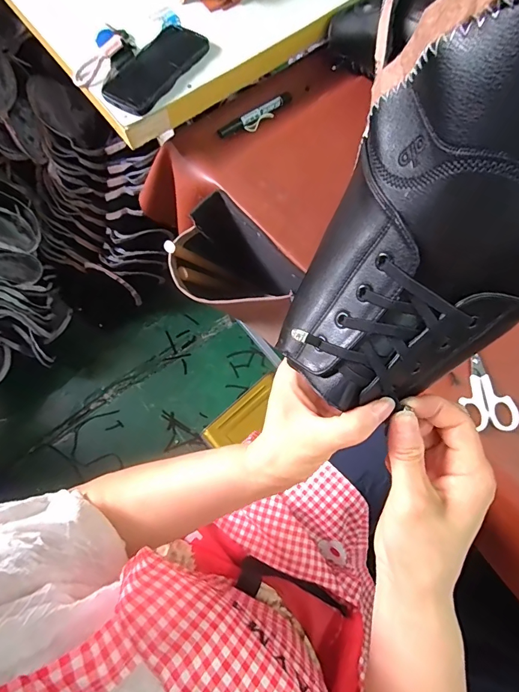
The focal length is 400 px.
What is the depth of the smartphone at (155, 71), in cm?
57.4
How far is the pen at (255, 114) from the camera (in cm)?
62.8
